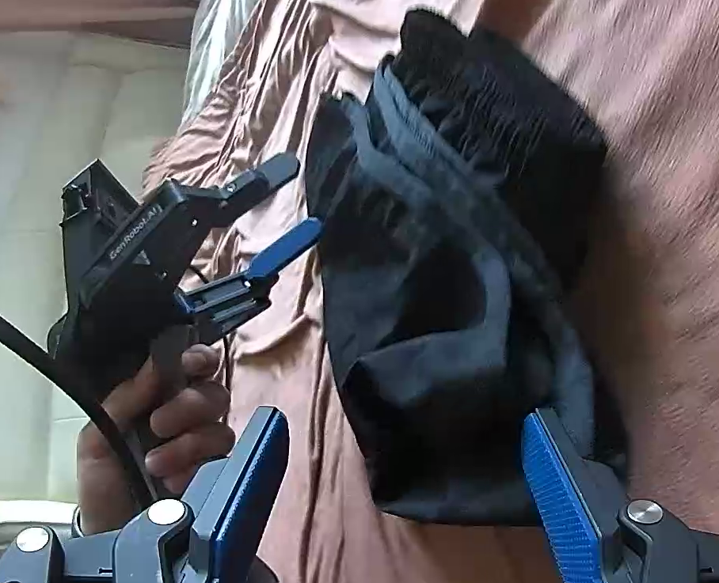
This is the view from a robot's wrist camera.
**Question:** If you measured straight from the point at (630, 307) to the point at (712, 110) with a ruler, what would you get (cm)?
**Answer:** Approximately 7.5 cm

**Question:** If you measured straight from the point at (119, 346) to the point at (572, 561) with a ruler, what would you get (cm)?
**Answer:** Approximately 27.0 cm

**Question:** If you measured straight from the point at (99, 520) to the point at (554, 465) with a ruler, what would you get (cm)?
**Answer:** Approximately 27.6 cm

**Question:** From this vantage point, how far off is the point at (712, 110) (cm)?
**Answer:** Approximately 13.2 cm

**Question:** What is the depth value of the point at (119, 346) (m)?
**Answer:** Approximately 0.278 m

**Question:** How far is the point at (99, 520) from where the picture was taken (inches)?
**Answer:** Approximately 10.1 in

